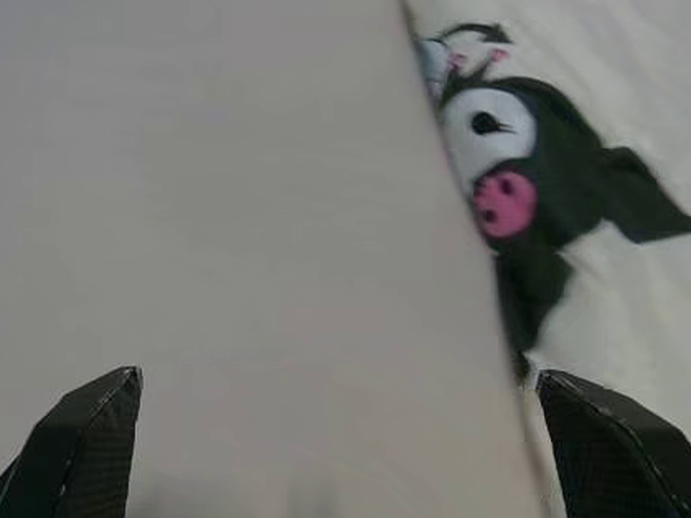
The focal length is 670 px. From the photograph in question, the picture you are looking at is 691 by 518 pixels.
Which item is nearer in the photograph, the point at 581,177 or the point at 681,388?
the point at 681,388

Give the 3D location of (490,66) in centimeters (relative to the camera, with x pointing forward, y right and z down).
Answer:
(45.3, 9.2, -12.2)

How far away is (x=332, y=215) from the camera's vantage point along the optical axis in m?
0.406

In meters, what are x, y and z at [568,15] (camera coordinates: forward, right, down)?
(0.509, 0.157, -0.172)

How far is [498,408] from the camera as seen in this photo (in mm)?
338

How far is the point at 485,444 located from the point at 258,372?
117mm

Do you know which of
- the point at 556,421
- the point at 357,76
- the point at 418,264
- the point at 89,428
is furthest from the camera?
the point at 357,76

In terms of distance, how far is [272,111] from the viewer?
1.503 ft

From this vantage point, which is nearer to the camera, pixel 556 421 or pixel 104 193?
pixel 556 421

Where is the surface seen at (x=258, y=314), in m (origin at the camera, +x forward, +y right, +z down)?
(0.360, -0.047, 0.030)

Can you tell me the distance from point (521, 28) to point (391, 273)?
0.695ft

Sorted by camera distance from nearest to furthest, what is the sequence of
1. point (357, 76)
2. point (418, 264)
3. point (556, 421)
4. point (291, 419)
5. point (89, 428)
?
1. point (89, 428)
2. point (556, 421)
3. point (291, 419)
4. point (418, 264)
5. point (357, 76)

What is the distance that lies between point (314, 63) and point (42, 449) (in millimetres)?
446

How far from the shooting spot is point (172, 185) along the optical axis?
41.0cm

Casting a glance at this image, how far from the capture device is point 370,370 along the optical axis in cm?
34.6

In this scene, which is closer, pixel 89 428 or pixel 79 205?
pixel 89 428

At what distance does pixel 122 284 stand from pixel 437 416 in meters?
0.181

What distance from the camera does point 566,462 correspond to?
0.343 ft

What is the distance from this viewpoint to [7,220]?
38.4cm

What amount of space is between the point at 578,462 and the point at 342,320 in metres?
0.265

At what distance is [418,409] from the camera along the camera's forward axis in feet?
1.100

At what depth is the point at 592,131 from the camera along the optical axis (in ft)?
1.420

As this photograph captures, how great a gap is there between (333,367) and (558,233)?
0.473 feet
